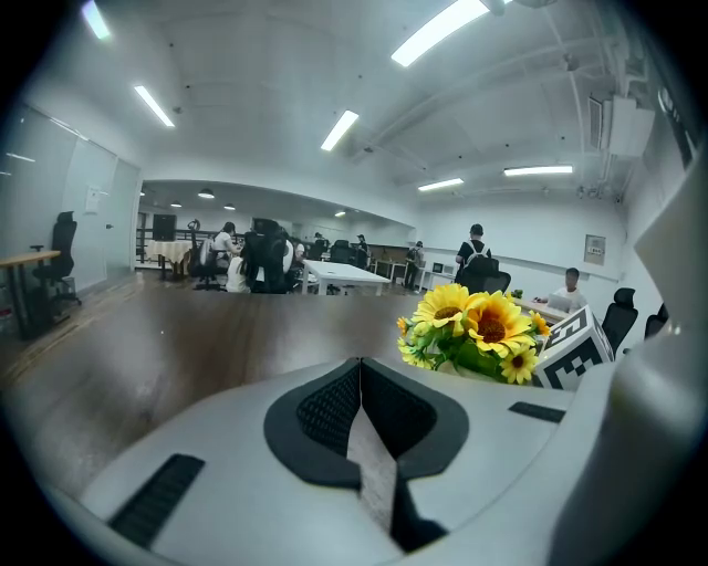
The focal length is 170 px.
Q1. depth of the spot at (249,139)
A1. Maybe 2.567m.

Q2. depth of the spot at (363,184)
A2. Maybe 4.101m.

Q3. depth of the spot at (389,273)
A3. Maybe 5.798m.

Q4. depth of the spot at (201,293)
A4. Maybe 0.455m.

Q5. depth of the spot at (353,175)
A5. Maybe 3.919m.

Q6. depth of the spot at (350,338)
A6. Maybe 0.386m.

